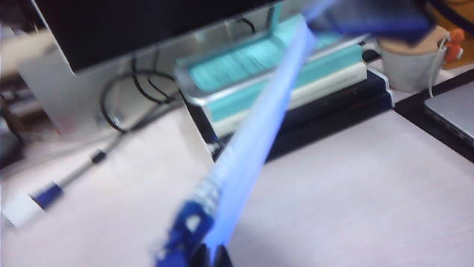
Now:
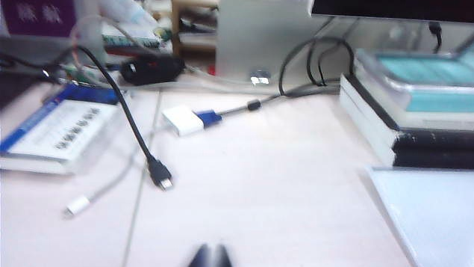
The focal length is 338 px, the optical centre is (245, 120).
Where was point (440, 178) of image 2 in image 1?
[266, 169]
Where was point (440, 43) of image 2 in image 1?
[252, 25]
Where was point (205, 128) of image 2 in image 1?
[46, 209]
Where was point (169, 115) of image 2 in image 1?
[6, 212]
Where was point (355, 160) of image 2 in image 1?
[192, 181]
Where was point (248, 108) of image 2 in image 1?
[93, 162]
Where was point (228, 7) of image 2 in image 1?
[29, 71]
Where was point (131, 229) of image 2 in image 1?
out of view
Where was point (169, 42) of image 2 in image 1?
[2, 120]
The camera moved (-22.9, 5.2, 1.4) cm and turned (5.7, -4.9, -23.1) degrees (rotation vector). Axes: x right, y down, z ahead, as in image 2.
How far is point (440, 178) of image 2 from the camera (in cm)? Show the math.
Match in image 1: (266, 169)
Lens distortion: small
Without the rotation = (266, 169) rotated by (-5.7, 4.9, 23.1) degrees = (267, 214)
Parallax in x = 267 - 440 = -173 px
Pixels from centre = 267 - 245 = 22 px
Depth = (focal length · move right - pixels from centre · move ahead) / parallax = (338 · (-22.9) - 22 · 1.4) / (-173) = (-7740.2 - 30.8) / (-173) = -7771 / (-173) = 44.9 cm
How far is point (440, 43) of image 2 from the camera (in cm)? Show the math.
Match in image 1: (252, 25)
Lens distortion: small
Without the rotation = (252, 25) rotated by (-5.7, 4.9, 23.1) degrees = (310, 75)
Parallax in x = 310 - 440 = -130 px
Pixels from centre = 310 - 245 = 65 px
Depth = (focal length · move right - pixels from centre · move ahead) / parallax = (338 · (-22.9) - 65 · 1.4) / (-130) = (-7740.2 - 91) / (-130) = -7831.2 / (-130) = 60.2 cm
